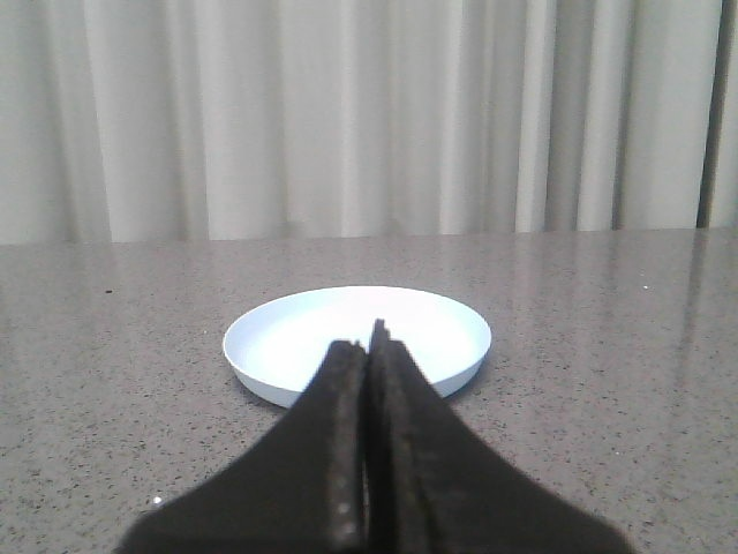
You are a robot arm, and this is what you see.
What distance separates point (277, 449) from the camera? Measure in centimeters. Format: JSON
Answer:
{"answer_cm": 7.3}
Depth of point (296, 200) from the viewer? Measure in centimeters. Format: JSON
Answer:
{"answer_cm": 76.4}
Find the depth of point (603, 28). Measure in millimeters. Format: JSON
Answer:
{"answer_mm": 710}
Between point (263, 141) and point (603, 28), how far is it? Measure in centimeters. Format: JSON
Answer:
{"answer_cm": 45.0}
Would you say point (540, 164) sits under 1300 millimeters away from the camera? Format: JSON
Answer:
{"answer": true}
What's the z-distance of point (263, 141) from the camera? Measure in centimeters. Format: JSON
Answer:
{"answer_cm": 73.3}
